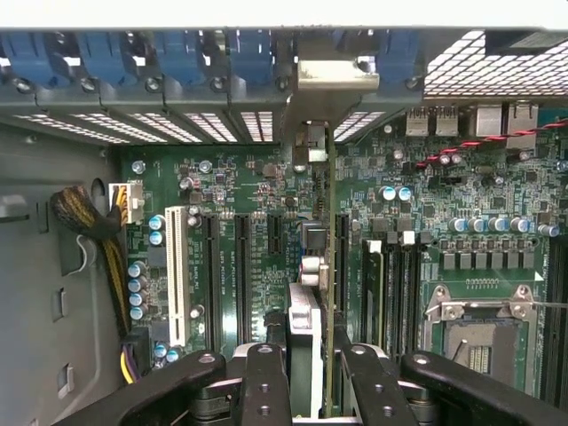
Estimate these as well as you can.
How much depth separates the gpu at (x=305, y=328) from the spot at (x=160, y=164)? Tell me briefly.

Around 9.3 centimeters, I think.

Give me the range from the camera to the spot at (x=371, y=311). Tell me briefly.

Maybe 22.5 centimeters.

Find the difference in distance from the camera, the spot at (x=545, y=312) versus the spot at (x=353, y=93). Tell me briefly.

It's 13.0 centimeters farther away.

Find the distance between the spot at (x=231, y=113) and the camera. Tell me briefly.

12.6 centimeters, roughly.

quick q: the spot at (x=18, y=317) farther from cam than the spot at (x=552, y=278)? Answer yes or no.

No.

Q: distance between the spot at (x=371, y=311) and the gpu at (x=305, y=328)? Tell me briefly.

Straight line: 11.4 centimeters.

